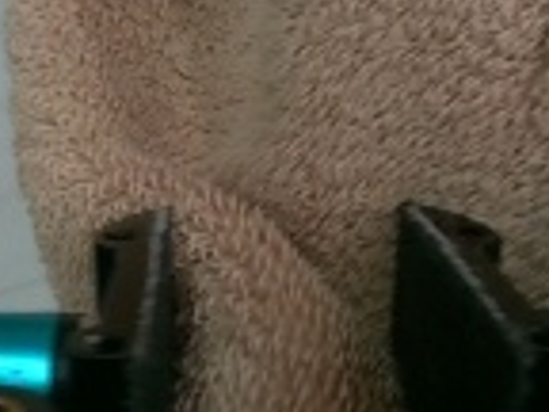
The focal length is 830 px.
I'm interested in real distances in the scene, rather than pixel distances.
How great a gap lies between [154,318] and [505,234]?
0.05 meters

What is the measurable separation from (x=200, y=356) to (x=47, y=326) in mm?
24

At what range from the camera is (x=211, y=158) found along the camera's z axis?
0.438ft

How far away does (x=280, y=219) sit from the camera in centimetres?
12.0

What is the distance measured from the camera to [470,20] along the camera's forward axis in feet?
0.38

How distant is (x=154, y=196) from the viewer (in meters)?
0.12

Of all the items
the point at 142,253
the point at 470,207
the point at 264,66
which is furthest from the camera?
the point at 264,66

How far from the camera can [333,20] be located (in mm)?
125

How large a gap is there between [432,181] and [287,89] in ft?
0.09

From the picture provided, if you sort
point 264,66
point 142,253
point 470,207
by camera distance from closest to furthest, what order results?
1. point 142,253
2. point 470,207
3. point 264,66

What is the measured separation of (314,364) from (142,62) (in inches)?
2.61

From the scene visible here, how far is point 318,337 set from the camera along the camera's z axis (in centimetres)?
10.2

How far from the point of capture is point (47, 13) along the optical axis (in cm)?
13.7

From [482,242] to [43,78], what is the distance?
7.4 cm

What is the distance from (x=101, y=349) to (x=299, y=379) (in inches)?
1.17

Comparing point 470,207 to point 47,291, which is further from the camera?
point 47,291

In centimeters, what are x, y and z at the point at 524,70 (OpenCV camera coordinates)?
(3.2, -1.7, 11.2)

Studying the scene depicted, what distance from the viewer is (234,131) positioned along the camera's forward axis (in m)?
0.13

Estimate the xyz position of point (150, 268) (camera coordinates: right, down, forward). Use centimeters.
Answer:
(-1.4, 0.7, 8.9)

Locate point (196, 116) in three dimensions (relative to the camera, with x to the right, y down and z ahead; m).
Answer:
(-0.013, -0.015, 0.139)

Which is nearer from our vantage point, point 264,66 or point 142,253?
point 142,253

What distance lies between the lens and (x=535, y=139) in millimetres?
109

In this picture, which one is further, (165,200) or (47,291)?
(47,291)
